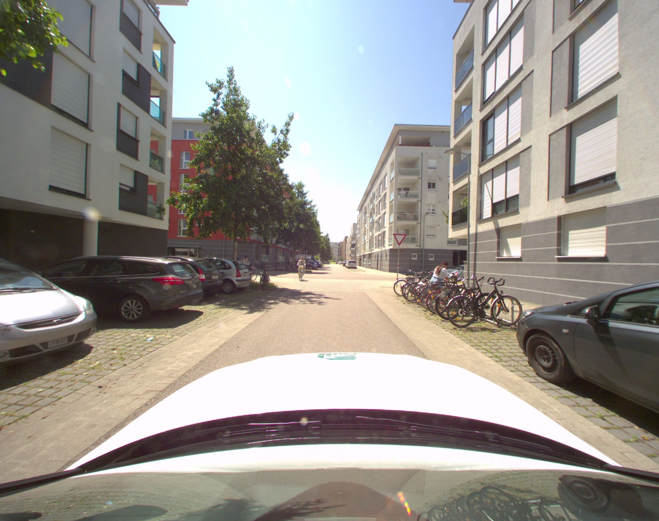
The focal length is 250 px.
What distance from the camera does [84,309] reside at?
3.95 meters

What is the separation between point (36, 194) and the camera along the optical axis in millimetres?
8441

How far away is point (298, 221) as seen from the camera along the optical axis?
106ft

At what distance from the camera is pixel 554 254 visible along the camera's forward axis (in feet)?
26.8

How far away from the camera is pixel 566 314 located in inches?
114

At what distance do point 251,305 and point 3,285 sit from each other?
5222mm

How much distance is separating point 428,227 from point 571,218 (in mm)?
23681

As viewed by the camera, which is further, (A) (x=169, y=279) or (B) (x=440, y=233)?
(B) (x=440, y=233)

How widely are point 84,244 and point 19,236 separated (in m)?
2.02

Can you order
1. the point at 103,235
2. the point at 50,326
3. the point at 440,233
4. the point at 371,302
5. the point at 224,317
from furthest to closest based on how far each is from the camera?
the point at 440,233 > the point at 103,235 > the point at 371,302 > the point at 224,317 > the point at 50,326

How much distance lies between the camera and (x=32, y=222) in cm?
1025

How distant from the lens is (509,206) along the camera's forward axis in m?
10.7

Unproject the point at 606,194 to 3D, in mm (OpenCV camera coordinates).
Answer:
(7328, -1718, 6643)

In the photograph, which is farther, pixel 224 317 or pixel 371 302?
pixel 371 302

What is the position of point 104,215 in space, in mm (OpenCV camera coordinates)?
(-10161, -1887, 10929)

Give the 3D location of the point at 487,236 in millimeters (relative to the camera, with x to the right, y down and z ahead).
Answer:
(7330, -1043, 11774)

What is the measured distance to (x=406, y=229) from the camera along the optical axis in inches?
1336

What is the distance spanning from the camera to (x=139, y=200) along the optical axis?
13.5 metres

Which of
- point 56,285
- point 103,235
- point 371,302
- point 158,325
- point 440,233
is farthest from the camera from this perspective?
point 440,233

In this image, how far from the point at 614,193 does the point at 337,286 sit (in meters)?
11.4

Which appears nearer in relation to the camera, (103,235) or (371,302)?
(371,302)

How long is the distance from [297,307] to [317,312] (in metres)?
1.11

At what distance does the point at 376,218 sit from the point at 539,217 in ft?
116
